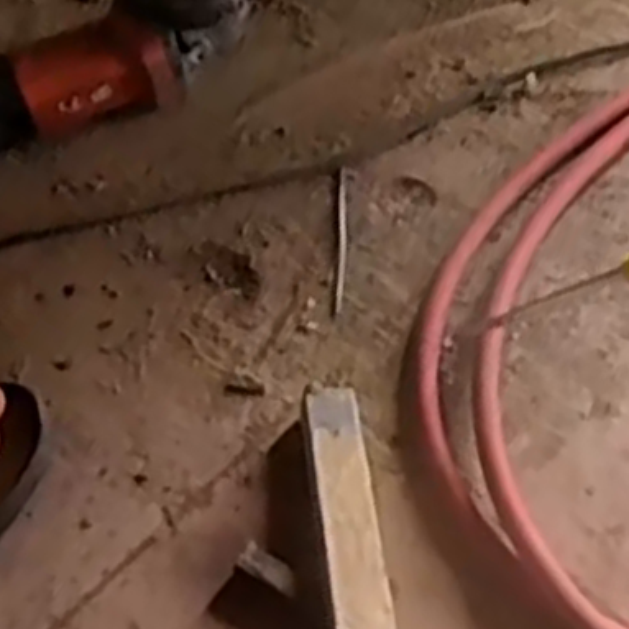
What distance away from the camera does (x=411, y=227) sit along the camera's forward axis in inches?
28.98

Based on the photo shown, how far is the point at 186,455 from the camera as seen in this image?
644 mm

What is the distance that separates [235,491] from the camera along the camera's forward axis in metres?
0.629

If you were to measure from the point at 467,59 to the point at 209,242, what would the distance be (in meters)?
0.238

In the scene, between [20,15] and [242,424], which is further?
[20,15]

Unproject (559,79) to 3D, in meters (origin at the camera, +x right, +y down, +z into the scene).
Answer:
(0.172, -0.165, 0.798)

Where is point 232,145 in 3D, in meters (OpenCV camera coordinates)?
(-0.056, -0.115, 0.779)

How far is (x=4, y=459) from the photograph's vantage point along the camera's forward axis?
62.4cm

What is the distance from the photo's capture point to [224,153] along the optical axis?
775 mm

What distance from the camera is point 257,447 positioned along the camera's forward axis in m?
0.644

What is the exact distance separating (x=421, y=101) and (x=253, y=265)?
0.179 metres

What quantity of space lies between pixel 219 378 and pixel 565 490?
8.25 inches

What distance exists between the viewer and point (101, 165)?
2.526 ft

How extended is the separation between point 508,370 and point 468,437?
0.187 feet

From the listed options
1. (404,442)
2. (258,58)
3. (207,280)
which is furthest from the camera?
(258,58)

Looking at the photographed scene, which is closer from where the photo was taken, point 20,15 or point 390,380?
point 390,380

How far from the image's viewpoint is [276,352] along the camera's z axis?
68.3 centimetres

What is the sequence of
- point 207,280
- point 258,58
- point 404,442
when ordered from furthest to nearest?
point 258,58 → point 207,280 → point 404,442

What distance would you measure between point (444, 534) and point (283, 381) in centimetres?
13.2

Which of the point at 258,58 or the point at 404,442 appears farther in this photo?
the point at 258,58

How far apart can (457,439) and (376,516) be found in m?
0.064

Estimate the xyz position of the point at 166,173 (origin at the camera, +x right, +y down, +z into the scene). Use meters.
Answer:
(-0.099, -0.094, 0.765)

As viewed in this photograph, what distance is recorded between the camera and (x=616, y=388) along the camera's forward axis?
65.7cm
